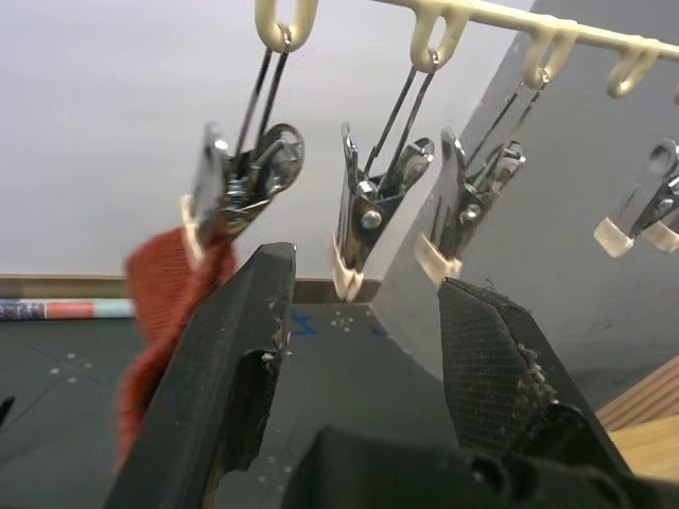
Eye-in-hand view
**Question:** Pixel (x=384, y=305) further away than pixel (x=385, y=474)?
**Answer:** yes

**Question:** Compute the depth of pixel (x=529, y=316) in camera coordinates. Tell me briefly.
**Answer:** The z-distance from the camera to pixel (x=529, y=316) is 0.079 m.

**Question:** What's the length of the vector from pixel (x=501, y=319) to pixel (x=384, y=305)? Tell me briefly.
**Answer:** The distance from pixel (x=501, y=319) to pixel (x=384, y=305) is 0.885 m.

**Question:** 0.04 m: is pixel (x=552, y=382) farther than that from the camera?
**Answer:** yes

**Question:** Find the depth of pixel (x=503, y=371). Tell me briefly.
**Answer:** Looking through the camera, pixel (x=503, y=371) is about 0.072 m away.

